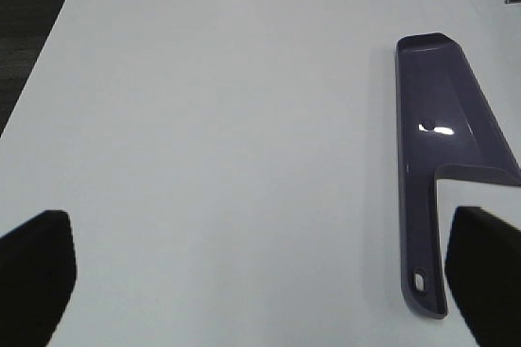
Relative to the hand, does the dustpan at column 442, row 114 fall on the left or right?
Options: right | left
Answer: right
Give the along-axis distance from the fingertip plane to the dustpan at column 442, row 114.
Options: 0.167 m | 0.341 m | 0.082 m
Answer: 0.341 m
